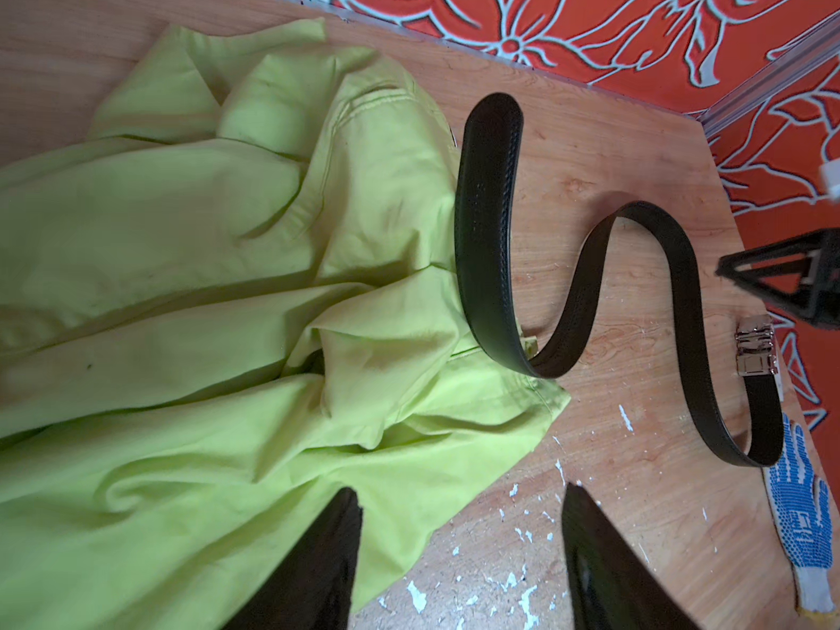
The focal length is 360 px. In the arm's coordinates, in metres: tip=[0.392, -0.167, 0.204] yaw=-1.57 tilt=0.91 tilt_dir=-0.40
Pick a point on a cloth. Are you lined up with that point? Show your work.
Cloth: at (211, 352)
Going straight down, the gripper lands at: (349, 469)
Offset right in the image ≈ -0.077 m
Offset up in the image ≈ 0.052 m
Image right, in the arm's axes = (cos(yaw), sin(yaw)) = (cos(-1.57), sin(-1.57)) = (0.001, -1.000)
Image up, in the arm's axes = (-sin(yaw), cos(yaw)) = (1.000, 0.001)
Move = offset right × image right + offset up × image up = -0.077 × (0.001, -1.000) + 0.052 × (1.000, 0.001) = (0.052, 0.077) m
Goal = tip + move = (0.392, -0.167) + (0.052, 0.077) = (0.444, -0.090) m
Distance to move = √(0.052² + 0.077²) = 0.093 m
Lined up (within 0.02 m)? 0.093 ≥ 0.02, so no
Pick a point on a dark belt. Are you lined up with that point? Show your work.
Dark belt: at (491, 143)
Going straight down, the gripper lands at: (349, 469)
Offset right in the image ≈ 0.030 m
Offset up in the image ≈ 0.141 m
Image right, in the arm's axes = (cos(yaw), sin(yaw)) = (cos(-1.57), sin(-1.57)) = (0.001, -1.000)
Image up, in the arm's axes = (-sin(yaw), cos(yaw)) = (1.000, 0.001)
Move = offset right × image right + offset up × image up = 0.030 × (0.001, -1.000) + 0.141 × (1.000, 0.001) = (0.141, -0.030) m
Goal = tip + move = (0.392, -0.167) + (0.141, -0.030) = (0.533, -0.197) m
Distance to move = √(0.141² + (-0.030)²) = 0.144 m
Lined up (within 0.02 m)? 0.144 ≥ 0.02, so no
